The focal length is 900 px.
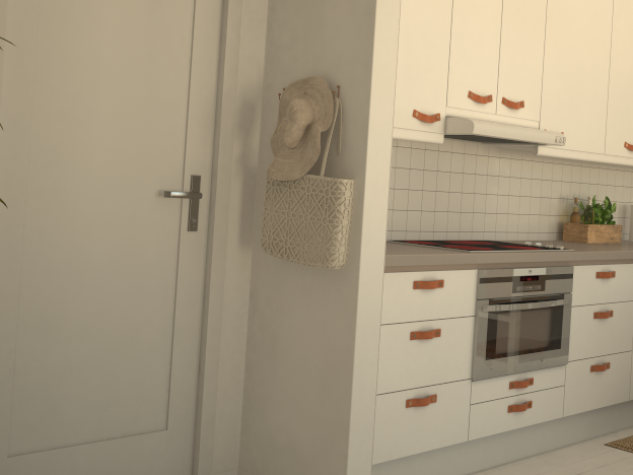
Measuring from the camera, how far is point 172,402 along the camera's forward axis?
3.43 metres

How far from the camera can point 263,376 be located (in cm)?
351

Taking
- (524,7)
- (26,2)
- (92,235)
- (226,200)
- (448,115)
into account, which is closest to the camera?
(26,2)

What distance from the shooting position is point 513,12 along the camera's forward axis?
4.00 meters

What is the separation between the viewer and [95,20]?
3.08 meters

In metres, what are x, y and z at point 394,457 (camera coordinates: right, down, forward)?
(0.29, 0.81, 3.38)

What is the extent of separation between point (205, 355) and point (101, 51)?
118 cm

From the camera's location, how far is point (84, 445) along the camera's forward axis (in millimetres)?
3211

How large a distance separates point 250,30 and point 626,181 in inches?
116

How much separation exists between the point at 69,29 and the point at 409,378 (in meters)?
1.73

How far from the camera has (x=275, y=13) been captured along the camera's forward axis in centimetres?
347

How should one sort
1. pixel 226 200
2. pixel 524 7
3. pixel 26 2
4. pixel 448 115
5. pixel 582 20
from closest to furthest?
pixel 26 2
pixel 226 200
pixel 448 115
pixel 524 7
pixel 582 20

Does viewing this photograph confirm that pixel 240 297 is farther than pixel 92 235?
Yes

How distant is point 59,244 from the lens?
3.08 metres

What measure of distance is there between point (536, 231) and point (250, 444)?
2081mm

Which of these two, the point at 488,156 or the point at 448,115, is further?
the point at 488,156

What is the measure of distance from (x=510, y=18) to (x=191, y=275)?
1850mm

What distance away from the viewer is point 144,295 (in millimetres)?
3316

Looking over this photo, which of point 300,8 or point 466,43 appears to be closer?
point 300,8

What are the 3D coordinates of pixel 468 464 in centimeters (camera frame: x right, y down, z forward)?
(63, 94, 377)

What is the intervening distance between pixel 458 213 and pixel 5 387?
7.38 feet

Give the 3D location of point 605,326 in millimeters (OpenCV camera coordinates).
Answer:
(1396, 431, 4310)

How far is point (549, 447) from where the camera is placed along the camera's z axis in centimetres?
416
